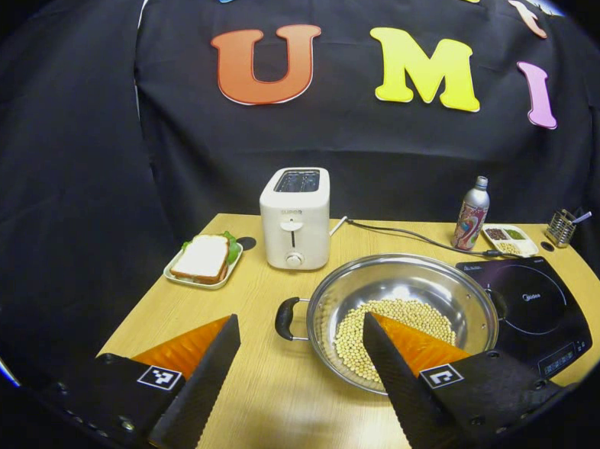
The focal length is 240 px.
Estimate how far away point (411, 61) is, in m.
0.520
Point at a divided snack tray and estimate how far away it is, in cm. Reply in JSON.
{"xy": [509, 239], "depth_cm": 45.7}
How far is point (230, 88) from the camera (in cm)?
56.0
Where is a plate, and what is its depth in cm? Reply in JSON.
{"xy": [204, 286], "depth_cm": 38.7}
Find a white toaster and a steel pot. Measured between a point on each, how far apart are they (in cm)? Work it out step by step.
White toaster: at (294, 216), depth ≈ 39.0 cm
Steel pot: at (399, 284), depth ≈ 36.1 cm
Gap in the image plane ≈ 21.1 cm
Depth gap = 39.0 - 36.1 = 2.9 cm
Distance = √(gap in the image plane² + depth gap²) = √(21.1² + 2.9²) = 21.3 cm
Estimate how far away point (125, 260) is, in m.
0.567
